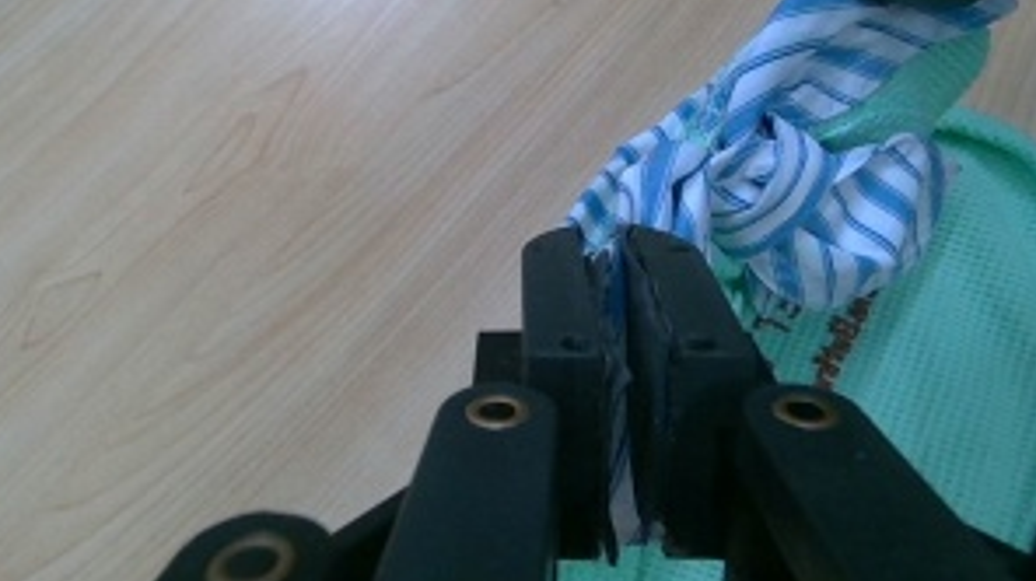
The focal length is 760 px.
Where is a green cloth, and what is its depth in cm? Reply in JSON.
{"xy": [974, 355], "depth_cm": 19.5}
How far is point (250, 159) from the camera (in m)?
0.26
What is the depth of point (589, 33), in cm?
26.7
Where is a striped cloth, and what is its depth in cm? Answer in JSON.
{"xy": [810, 211], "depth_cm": 13.9}
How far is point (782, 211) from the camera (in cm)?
12.8
